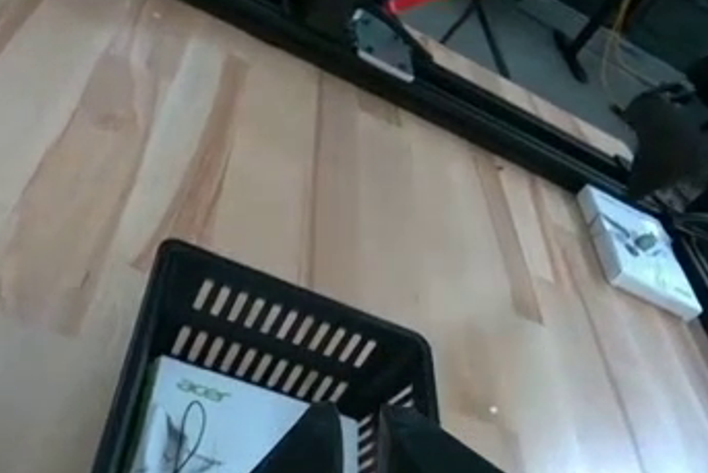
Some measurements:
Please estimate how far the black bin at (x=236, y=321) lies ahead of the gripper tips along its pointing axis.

14.5 centimetres

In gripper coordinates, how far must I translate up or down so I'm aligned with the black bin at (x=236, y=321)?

down by 3.4 centimetres

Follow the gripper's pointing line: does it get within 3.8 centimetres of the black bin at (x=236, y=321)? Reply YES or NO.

NO

